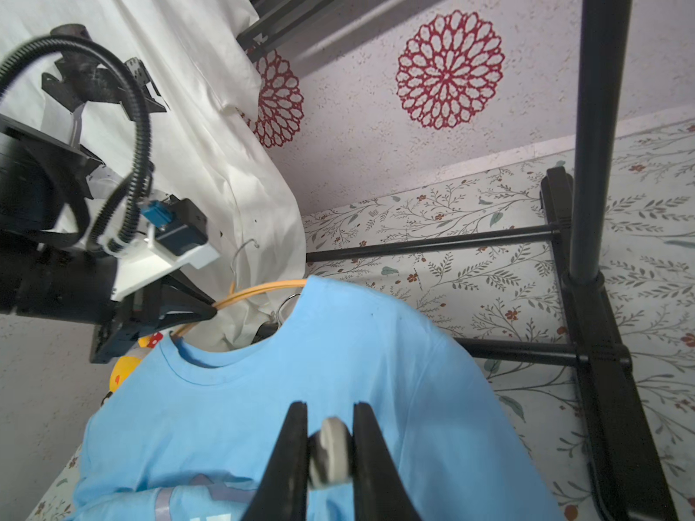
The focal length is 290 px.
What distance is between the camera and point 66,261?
0.665ft

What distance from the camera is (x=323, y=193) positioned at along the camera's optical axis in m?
0.73

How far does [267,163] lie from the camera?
0.41 meters

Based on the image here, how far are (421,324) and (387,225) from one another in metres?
0.38

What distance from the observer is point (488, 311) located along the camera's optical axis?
376mm

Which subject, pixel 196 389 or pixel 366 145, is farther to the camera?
pixel 366 145

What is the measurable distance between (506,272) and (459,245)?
0.264 feet

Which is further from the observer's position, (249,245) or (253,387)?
(249,245)

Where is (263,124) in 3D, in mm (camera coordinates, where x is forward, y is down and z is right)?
(645, -288, -192)

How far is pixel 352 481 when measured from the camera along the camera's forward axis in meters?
0.07

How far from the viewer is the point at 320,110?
59.2cm

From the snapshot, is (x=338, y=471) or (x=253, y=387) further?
(x=253, y=387)

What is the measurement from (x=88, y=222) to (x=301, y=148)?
50.8 centimetres

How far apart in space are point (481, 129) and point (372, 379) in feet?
1.68

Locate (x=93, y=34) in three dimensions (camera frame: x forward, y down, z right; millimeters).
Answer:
(316, -246, -296)

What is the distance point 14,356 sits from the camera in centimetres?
51.9

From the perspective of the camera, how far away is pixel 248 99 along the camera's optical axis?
0.42 metres
